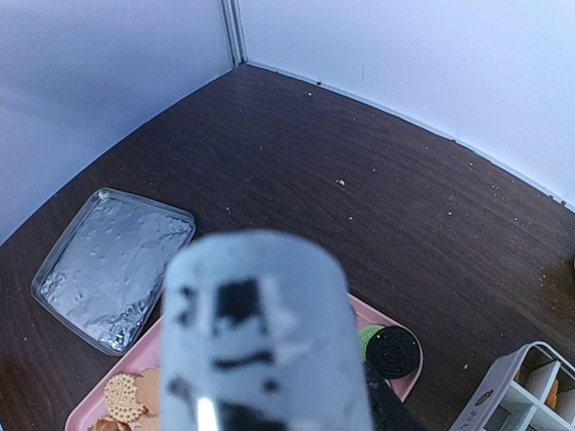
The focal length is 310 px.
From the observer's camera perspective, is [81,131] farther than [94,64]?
Yes

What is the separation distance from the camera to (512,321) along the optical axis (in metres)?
0.246

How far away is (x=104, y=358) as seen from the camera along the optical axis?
256mm

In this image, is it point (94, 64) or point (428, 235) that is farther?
point (94, 64)

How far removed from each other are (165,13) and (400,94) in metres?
0.449

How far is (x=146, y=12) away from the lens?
427 mm

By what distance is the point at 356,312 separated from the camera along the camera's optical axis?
27.1 cm

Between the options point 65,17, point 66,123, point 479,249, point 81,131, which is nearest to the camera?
point 479,249

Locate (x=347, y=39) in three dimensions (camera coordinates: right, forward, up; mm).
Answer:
(99, 452, 294)

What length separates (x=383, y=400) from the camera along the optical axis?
6.5 centimetres

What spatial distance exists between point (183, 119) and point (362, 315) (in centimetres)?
42.0

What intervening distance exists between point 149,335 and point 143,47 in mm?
485

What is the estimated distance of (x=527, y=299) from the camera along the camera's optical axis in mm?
256

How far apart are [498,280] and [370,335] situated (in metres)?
0.161

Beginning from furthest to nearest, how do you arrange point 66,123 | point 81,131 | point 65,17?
1. point 81,131
2. point 66,123
3. point 65,17

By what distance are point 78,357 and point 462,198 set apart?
1.594ft

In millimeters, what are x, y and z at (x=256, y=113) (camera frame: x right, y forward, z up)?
(-51, 481, 166)

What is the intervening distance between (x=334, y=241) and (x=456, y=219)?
0.495ft

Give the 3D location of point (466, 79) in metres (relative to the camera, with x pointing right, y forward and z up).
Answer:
(0.254, 0.359, 0.193)

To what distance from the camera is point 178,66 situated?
1.796ft

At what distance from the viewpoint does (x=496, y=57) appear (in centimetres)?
30.6

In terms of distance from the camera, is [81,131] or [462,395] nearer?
[462,395]

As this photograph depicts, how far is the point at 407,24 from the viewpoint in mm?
364
